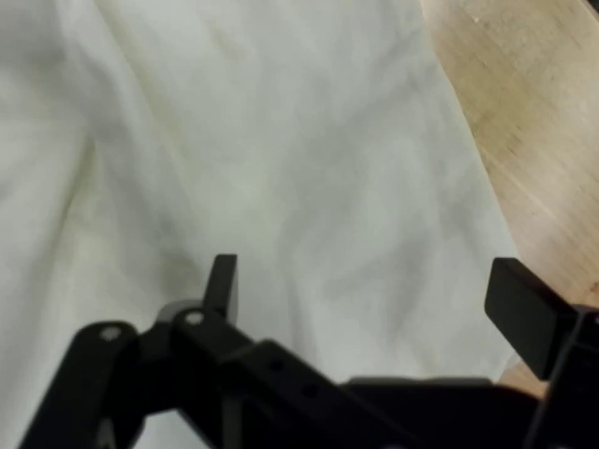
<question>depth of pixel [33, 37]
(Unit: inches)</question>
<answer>Approximately 6.8 inches.</answer>
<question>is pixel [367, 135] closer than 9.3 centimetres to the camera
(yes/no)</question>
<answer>No.</answer>
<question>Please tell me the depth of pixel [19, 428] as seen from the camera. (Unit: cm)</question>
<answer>Approximately 21.0 centimetres.</answer>
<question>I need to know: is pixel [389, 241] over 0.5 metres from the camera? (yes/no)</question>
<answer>No.</answer>
